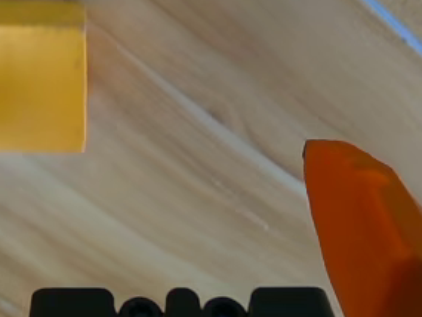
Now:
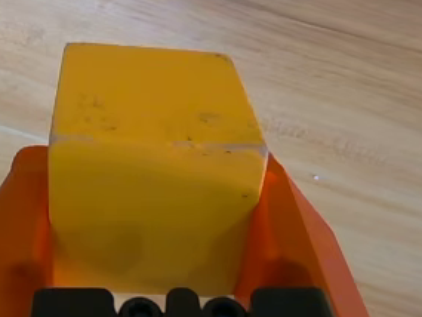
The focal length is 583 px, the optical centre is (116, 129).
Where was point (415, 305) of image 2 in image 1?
out of view
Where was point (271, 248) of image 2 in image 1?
on the gripper
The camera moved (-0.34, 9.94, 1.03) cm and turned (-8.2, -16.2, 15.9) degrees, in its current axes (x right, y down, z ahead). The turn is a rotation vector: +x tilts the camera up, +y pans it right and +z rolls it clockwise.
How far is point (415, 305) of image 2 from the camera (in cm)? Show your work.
Same point in image 1: out of view, so can't triangulate
Depth ≈ 32.7 cm
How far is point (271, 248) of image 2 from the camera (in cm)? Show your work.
Same point in image 1: it moves with the camera, so can't triangulate
Depth ≈ 10.9 cm
